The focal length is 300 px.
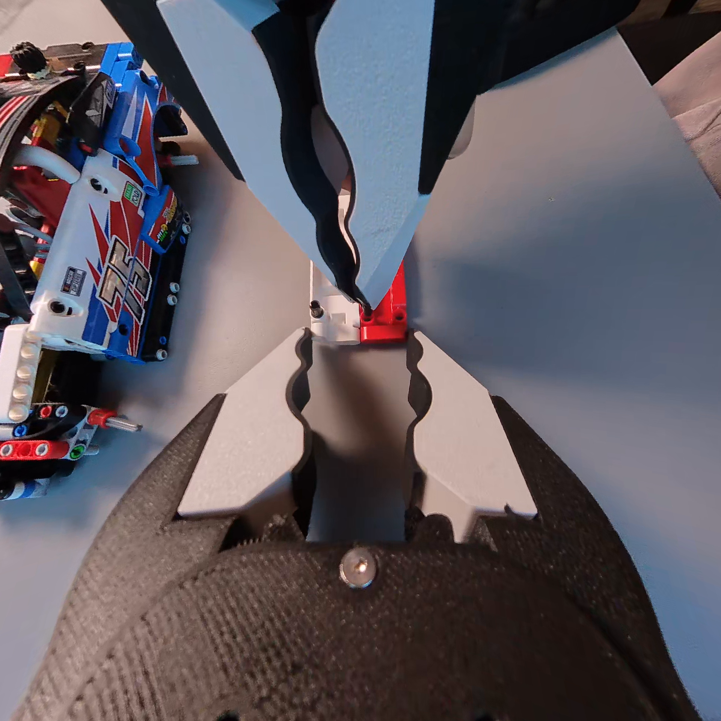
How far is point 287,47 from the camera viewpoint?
0.072m

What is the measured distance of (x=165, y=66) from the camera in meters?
0.077

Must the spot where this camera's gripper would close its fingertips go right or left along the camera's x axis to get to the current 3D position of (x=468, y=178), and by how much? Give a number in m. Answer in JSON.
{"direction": "right", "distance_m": 0.066}

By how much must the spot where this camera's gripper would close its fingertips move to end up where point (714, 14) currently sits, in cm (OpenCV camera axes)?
(34.7, -32.5, 14.4)

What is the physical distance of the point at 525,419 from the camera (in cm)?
14.0

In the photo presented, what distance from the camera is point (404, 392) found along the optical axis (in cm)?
14.8

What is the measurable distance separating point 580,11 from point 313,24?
0.254m

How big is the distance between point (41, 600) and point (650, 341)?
0.993ft

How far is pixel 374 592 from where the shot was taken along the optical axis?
47mm

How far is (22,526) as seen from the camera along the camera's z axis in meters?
0.142

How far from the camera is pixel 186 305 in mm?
172

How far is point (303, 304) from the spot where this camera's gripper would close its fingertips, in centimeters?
3.8

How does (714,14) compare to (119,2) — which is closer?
(119,2)

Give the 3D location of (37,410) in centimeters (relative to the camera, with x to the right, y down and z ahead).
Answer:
(-13.8, 2.1, 13.0)

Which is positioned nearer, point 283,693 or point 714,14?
point 283,693

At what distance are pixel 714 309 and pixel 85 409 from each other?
301 mm

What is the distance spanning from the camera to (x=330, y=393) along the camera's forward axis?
151 millimetres

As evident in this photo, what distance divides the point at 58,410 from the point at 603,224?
0.282m

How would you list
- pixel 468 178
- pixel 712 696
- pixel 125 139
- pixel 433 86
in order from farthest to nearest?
pixel 468 178 → pixel 125 139 → pixel 712 696 → pixel 433 86

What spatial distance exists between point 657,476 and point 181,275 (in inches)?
10.14

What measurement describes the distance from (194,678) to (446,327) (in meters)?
0.147

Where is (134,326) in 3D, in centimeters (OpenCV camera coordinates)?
(-11.5, -1.7, 15.4)

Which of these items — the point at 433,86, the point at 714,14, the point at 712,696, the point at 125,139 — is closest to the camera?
the point at 433,86

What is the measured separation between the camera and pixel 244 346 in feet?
0.532

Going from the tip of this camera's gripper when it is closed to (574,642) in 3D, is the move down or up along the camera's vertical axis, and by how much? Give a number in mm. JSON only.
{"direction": "down", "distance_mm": 54}

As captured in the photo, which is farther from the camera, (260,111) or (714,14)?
(714,14)

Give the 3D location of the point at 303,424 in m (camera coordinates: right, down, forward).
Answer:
(-0.016, 0.017, 0.083)
